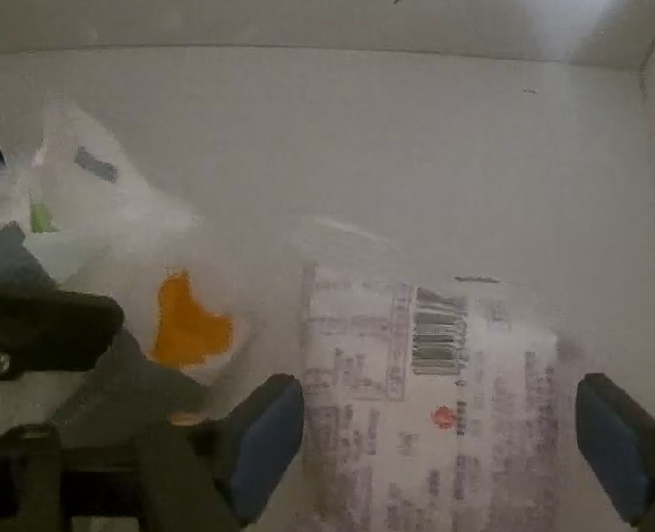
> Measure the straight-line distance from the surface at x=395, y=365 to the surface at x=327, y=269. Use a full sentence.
The distance from the surface at x=395, y=365 to the surface at x=327, y=269 is 3.3 cm.
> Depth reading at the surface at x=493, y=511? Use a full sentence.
The estimated depth of the surface at x=493, y=511 from the camera is 14.5 cm.
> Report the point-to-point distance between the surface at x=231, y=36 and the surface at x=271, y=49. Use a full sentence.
The straight-line distance between the surface at x=231, y=36 and the surface at x=271, y=49 is 1.6 cm.
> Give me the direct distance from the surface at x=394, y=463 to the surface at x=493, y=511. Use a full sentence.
The surface at x=394, y=463 and the surface at x=493, y=511 are 2.4 cm apart.
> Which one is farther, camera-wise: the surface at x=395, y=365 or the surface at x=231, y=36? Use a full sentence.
From the camera's viewpoint, the farther of the surface at x=395, y=365 and the surface at x=231, y=36 is the surface at x=231, y=36.
